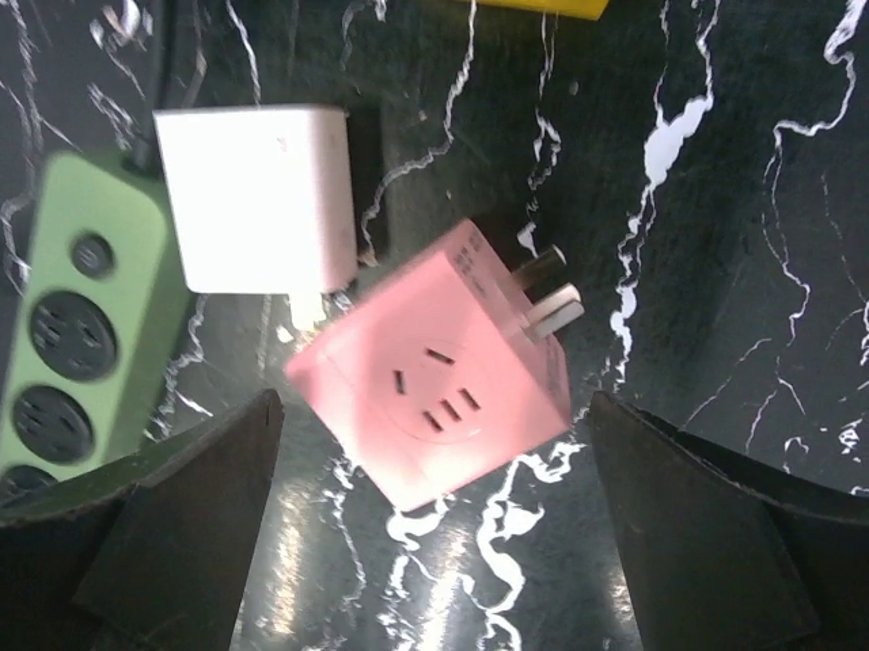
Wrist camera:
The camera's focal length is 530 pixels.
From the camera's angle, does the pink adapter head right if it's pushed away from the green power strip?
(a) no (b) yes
b

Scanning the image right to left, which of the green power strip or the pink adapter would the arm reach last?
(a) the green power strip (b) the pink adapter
a

